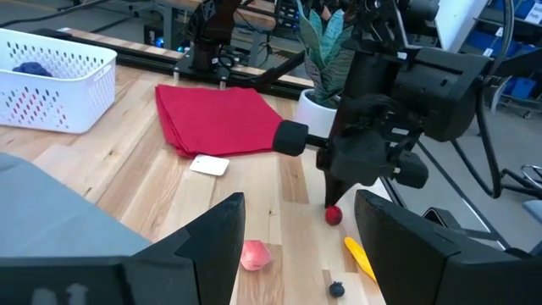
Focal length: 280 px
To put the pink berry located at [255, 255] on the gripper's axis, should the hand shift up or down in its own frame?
down
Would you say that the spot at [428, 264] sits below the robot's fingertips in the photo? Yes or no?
Yes
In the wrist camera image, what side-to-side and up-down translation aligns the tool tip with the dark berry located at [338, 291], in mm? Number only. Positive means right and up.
54, -165
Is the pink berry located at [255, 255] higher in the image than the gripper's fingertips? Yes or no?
No
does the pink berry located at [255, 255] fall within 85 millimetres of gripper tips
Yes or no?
No
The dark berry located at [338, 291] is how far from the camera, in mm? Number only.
272
